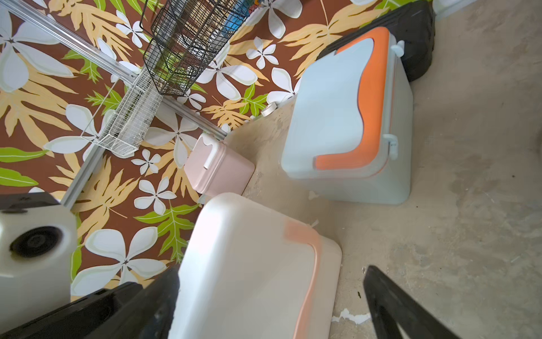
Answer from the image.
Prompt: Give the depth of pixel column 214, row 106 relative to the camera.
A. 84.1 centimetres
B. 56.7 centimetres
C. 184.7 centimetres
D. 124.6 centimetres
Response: A. 84.1 centimetres

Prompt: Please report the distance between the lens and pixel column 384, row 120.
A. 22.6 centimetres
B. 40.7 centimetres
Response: A. 22.6 centimetres

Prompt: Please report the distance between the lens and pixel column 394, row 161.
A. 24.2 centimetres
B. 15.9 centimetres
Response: A. 24.2 centimetres

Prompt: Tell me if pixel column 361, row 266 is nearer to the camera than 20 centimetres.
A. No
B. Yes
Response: A. No

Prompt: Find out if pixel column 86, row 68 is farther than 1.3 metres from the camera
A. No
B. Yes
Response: A. No

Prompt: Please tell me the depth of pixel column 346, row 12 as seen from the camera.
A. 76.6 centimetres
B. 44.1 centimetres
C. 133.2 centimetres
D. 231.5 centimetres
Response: B. 44.1 centimetres

